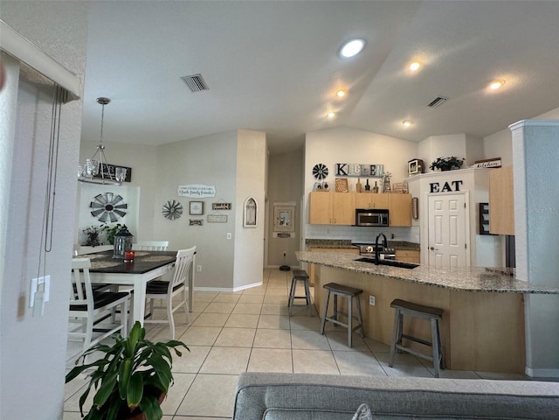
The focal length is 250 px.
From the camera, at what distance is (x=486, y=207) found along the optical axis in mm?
4516

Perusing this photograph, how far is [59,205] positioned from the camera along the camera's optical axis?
124 centimetres

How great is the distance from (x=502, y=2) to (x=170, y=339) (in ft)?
16.1

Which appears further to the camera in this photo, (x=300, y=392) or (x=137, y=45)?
(x=137, y=45)

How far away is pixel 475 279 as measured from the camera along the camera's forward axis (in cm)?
225

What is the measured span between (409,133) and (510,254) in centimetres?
304

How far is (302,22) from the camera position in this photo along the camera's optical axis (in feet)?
8.14

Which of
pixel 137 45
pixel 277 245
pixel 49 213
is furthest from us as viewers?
pixel 277 245

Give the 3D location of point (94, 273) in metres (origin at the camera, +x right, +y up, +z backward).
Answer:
(-1.73, -0.59, -2.33)

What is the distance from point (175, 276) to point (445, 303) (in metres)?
2.83

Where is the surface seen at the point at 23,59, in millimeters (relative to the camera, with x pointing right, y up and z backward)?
(-951, 559, -922)

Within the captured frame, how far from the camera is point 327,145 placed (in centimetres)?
596

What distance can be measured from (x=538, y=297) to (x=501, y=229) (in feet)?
3.02

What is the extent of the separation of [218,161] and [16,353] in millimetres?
4270

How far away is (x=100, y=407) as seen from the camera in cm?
114

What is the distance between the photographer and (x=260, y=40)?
264 centimetres

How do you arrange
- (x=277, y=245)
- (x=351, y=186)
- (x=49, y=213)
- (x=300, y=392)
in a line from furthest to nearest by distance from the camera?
(x=277, y=245) > (x=351, y=186) > (x=49, y=213) > (x=300, y=392)

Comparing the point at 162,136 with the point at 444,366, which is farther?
the point at 162,136

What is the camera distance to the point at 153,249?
158 inches

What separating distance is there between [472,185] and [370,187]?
74.6 inches

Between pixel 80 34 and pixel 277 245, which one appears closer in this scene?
pixel 80 34

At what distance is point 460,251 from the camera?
4680mm

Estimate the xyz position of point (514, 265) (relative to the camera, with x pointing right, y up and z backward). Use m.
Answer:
(3.96, -0.94, -4.20)
